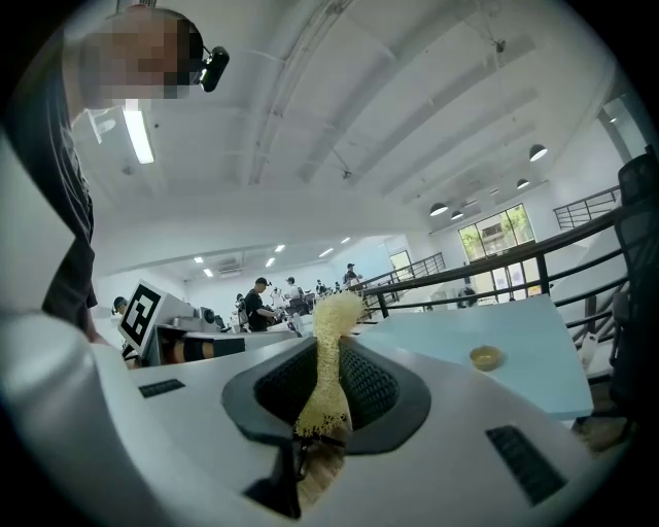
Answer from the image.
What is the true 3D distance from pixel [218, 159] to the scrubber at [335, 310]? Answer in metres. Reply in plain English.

Around 3.17 m.

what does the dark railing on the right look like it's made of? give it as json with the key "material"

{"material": "metal"}

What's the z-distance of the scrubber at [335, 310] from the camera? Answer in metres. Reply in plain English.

Roughly 0.11 m.

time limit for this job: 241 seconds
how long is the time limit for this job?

the time limit is 241 seconds.

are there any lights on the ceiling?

yes, there are

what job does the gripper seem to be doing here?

it seems to be handling a yellow, spongy-looking thing at a table.

